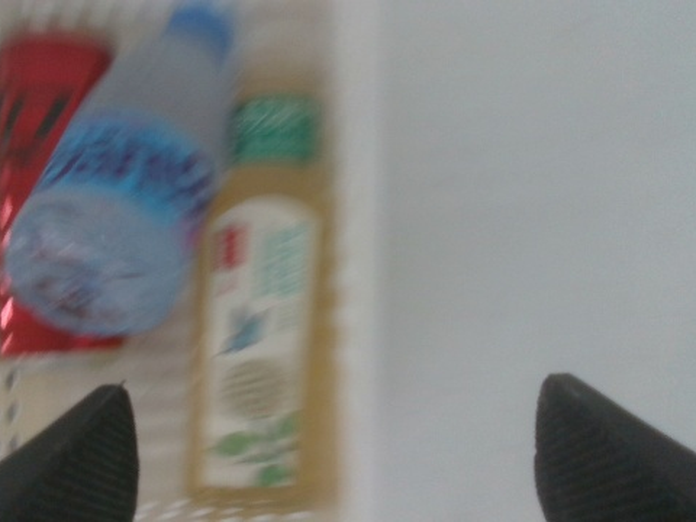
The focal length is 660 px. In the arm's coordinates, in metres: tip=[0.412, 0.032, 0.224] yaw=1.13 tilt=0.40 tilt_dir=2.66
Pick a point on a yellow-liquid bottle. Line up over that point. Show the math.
Yellow-liquid bottle: pixel (257, 334)
Spot straight below the gripper: (318, 338)
Error right in the picture ≈ -0.027 m
Error up in the picture ≈ 0.007 m
Picture right, in the arm's axes = (cos(yaw), sin(yaw)) = (cos(1.13), sin(1.13)) = (0.427, 0.904)
Picture up, in the arm's axes = (-sin(yaw), cos(yaw)) = (-0.904, 0.427)
Move = error right × picture right + error up × picture up = -0.027 × (0.427, 0.904) + 0.007 × (-0.904, 0.427) = (-0.018, -0.021) m
Goal = tip + move = (0.412, 0.032) + (-0.018, -0.021) = (0.394, 0.011) m
Distance to move = √((-0.018)² + (-0.021)²) = 0.028 m
Lined up to begin with (within 0.02 m)? 0.028 ≥ 0.02, so no
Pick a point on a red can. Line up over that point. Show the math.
Red can: pixel (41, 131)
Spot straight below the gripper: (318, 338)
Error right in the picture ≈ -0.119 m
Error up in the picture ≈ 0.098 m
Picture right, in the arm's axes = (cos(yaw), sin(yaw)) = (cos(1.13), sin(1.13)) = (0.427, 0.904)
Picture up, in the arm's axes = (-sin(yaw), cos(yaw)) = (-0.904, 0.427)
Move = error right × picture right + error up × picture up = -0.119 × (0.427, 0.904) + 0.098 × (-0.904, 0.427) = (-0.139, -0.066) m
Goal = tip + move = (0.412, 0.032) + (-0.139, -0.066) = (0.273, -0.034) m
Distance to move = √((-0.139)² + (-0.066)²) = 0.154 m
Lined up to begin with (within 0.02 m)? 0.154 ≥ 0.02, so no
